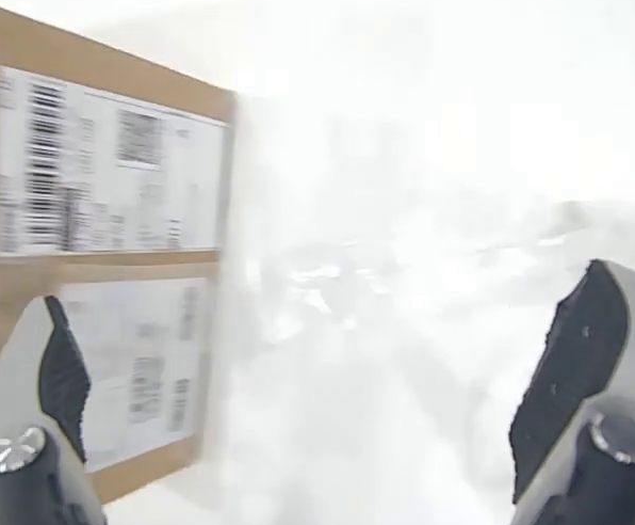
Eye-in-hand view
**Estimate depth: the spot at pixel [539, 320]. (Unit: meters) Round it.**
It's about 0.21 meters away.

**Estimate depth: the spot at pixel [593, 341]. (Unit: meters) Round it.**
It's about 0.08 meters away.

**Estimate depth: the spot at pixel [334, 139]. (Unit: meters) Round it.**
It's about 0.27 meters away.

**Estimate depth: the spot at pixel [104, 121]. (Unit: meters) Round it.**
It's about 0.23 meters away.

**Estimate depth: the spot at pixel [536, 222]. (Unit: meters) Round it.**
It's about 0.21 meters away.

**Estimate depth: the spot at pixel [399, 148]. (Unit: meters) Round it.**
It's about 0.24 meters away.

